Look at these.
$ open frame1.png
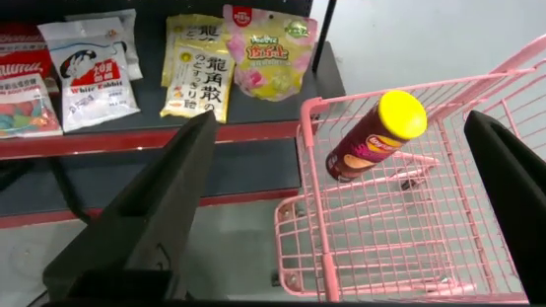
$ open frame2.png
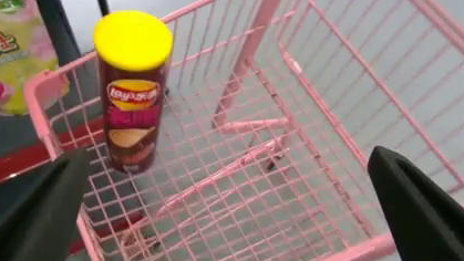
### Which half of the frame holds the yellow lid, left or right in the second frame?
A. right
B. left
B.

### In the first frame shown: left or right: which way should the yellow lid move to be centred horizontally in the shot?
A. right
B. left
B.

